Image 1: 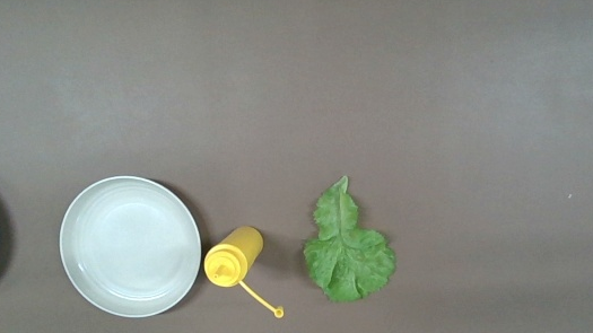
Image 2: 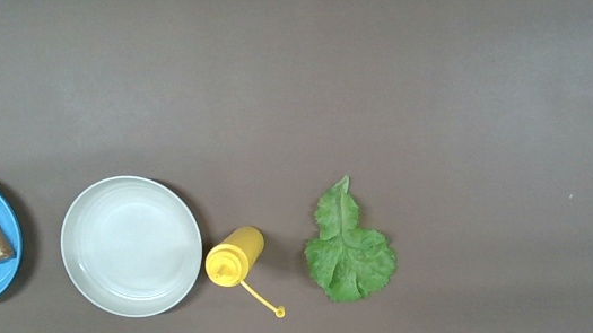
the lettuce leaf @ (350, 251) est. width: 10 centimetres
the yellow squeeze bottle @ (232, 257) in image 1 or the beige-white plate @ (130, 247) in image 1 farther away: the beige-white plate
